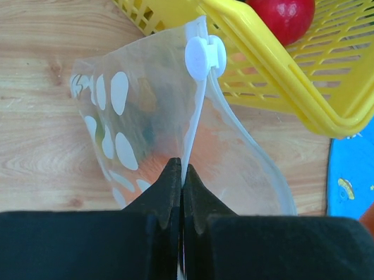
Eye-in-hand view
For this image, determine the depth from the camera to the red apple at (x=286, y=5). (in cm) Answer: 29.9 cm
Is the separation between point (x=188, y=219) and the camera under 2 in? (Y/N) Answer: N
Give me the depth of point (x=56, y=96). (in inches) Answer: 13.6 in
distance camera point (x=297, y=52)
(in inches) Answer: 12.3 in
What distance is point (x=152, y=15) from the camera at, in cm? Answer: 28.3 cm
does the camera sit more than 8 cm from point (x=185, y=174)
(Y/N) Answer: Y
